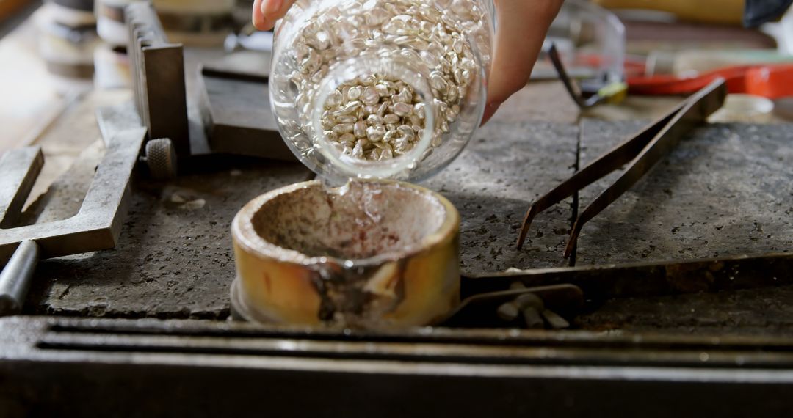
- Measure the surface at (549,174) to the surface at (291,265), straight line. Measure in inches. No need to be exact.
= 8
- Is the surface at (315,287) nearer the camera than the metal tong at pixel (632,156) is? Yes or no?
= yes
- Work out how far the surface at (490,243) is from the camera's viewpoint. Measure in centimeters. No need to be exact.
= 45
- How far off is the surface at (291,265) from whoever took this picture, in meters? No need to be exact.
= 0.36
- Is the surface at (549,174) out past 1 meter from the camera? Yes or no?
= no
